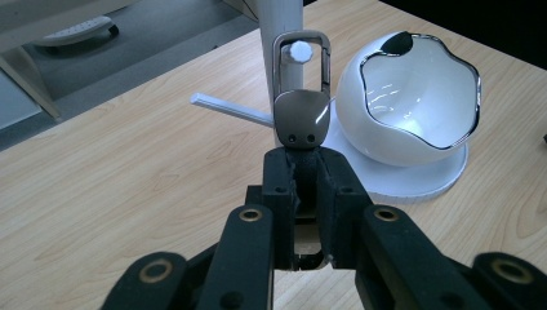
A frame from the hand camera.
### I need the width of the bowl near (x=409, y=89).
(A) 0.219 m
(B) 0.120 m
B

